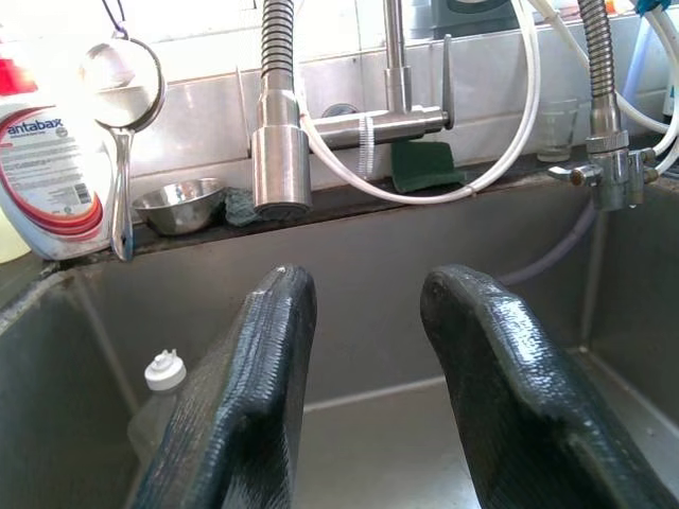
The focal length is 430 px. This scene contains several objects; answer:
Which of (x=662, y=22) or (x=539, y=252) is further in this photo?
(x=539, y=252)

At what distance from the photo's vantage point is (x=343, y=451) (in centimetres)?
43.3

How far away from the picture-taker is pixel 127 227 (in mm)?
379

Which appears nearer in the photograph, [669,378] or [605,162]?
[605,162]

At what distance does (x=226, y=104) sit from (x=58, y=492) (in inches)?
13.62

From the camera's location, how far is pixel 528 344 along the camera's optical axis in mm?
63

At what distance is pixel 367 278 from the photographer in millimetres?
424

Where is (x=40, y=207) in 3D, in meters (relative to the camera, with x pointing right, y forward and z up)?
(-0.252, 0.350, 0.038)

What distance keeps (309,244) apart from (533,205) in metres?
0.23

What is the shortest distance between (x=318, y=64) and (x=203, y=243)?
20.1cm

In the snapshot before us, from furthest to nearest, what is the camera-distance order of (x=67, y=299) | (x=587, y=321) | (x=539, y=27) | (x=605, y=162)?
(x=587, y=321) > (x=539, y=27) > (x=67, y=299) > (x=605, y=162)

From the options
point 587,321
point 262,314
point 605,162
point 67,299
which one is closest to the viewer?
point 262,314

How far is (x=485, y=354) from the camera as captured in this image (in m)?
0.07

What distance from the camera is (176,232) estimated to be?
383 millimetres

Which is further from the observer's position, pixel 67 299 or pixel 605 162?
pixel 67 299

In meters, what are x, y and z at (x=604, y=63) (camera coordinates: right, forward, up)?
(0.167, 0.266, 0.121)

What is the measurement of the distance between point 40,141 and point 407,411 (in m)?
0.43

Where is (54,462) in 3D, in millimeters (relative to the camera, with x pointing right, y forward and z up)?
(-212, 308, -156)

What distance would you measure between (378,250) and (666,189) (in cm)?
25.4

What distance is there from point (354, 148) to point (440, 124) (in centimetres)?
8.4

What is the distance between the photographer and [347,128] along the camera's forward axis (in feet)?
1.23

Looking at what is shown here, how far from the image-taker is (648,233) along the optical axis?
38.1 cm

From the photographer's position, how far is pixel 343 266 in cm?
41.4
